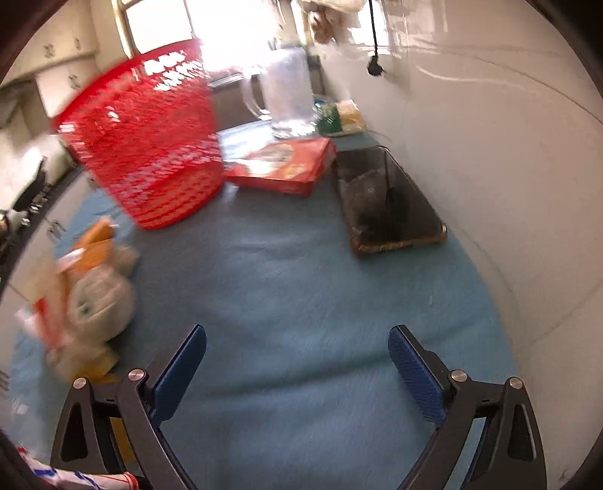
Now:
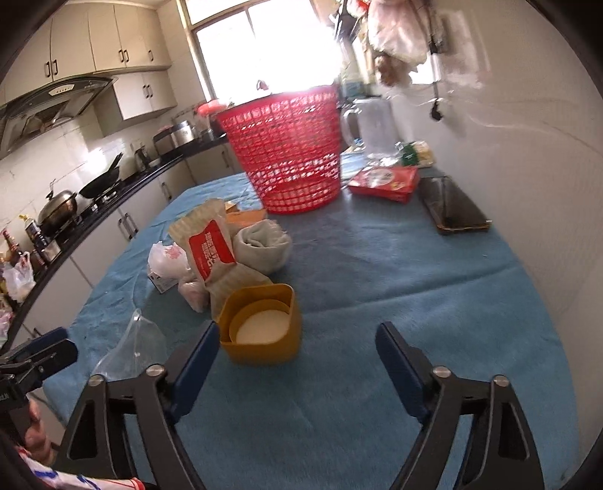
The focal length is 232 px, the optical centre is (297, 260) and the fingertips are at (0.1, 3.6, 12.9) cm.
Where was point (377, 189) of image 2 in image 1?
[264, 179]
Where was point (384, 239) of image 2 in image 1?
[258, 272]
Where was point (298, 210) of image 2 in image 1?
[165, 223]
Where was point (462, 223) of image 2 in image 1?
[398, 232]
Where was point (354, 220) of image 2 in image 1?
[224, 236]
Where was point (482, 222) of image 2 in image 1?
[434, 230]
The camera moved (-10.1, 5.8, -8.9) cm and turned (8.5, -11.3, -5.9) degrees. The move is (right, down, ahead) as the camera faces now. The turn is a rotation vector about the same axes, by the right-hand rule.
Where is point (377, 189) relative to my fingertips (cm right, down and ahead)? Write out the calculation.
In image 1: (264, 179)
Lens distortion: too large to triangulate
Depth by eye ≈ 31.9 cm
Right of the camera ≈ 11.9 cm
Down from the camera ≈ -10.5 cm
From the fingertips = (right, down, depth) - fingertips = (11.9, -10.5, 31.9) - (0.1, 3.6, 12.9) = (11.8, -14.1, 19.0) cm
Between the fingers? no
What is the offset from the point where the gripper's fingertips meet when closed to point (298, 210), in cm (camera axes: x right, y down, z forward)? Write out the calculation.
In image 1: (165, 223)
Lens distortion: too large to triangulate
Depth by eye ≈ 34.8 cm
Right of the camera = (x - centre x) · depth / focal length = (298 - 297) · 34.8 / 232 = 0.1 cm
Down from the camera = (y - centre y) · depth / focal length = (210 - 260) · 34.8 / 232 = -7.5 cm
From the fingertips = (right, down, depth) - fingertips = (0.1, -7.5, 34.8) - (0.1, 3.6, 12.9) = (0.0, -11.1, 21.9) cm
Between the fingers? no
